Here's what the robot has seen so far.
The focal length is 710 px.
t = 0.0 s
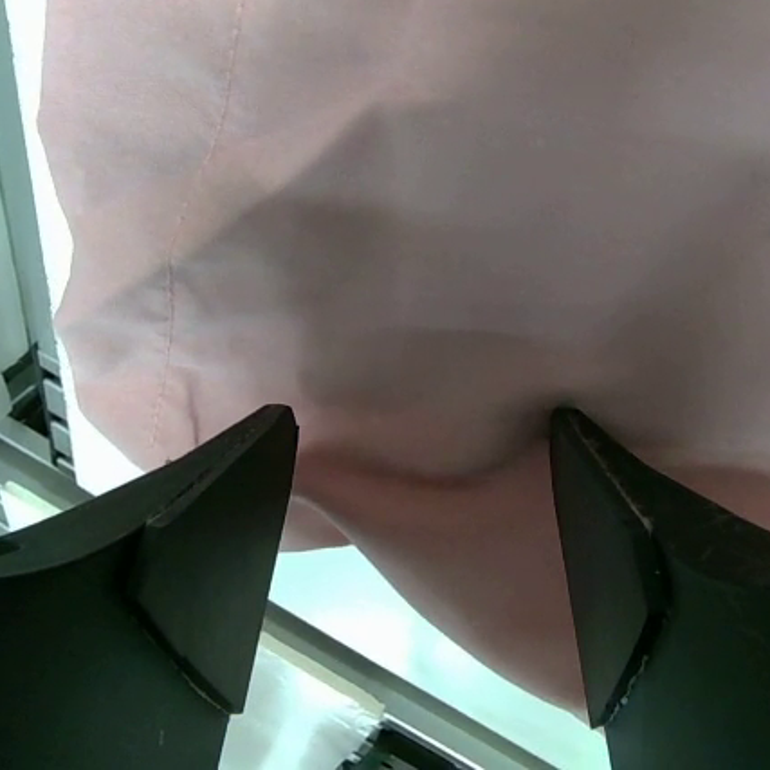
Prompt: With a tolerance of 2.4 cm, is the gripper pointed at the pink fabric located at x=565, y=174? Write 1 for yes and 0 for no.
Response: 0

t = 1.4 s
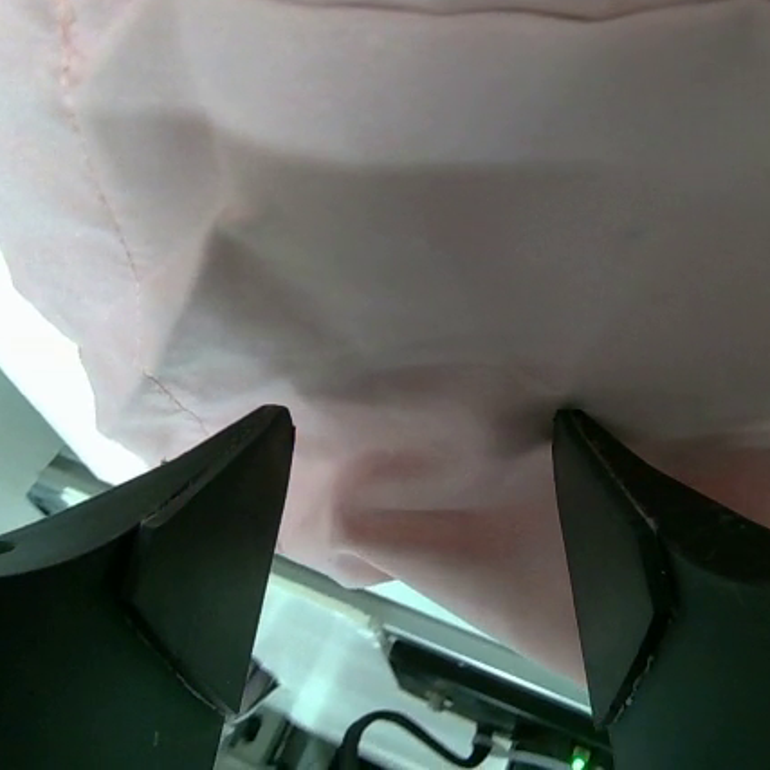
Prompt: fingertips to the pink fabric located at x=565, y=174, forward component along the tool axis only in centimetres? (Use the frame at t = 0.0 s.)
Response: 1.4 cm in the pointing direction.

